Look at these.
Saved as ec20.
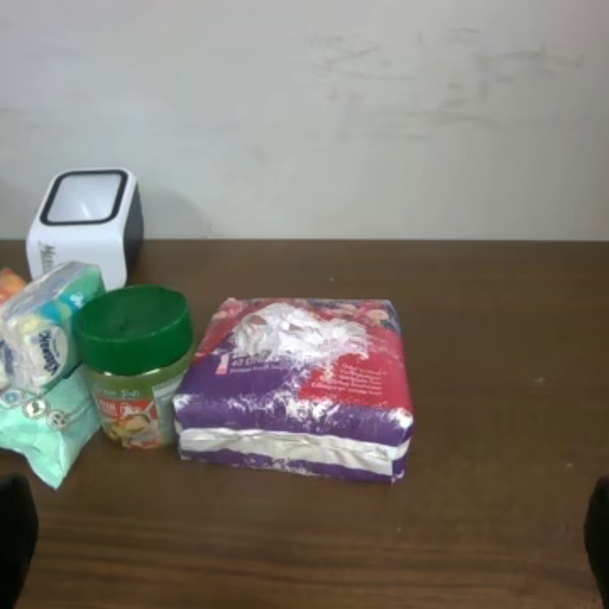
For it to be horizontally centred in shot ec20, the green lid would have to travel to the right.
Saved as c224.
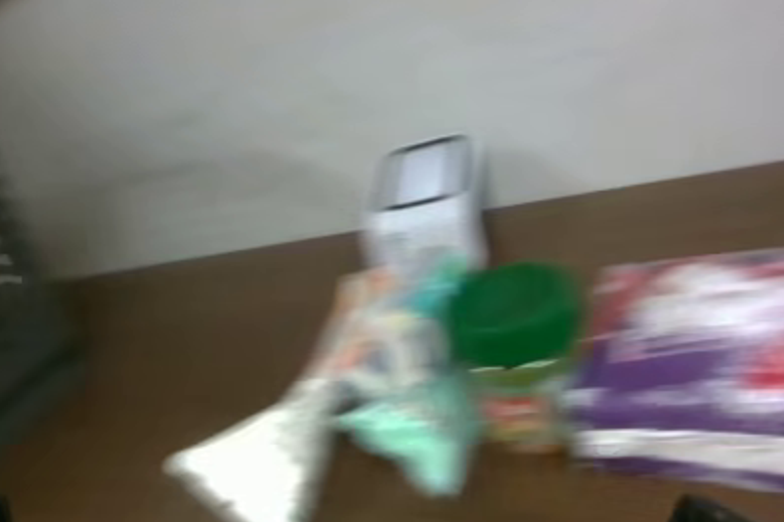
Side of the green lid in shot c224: right.
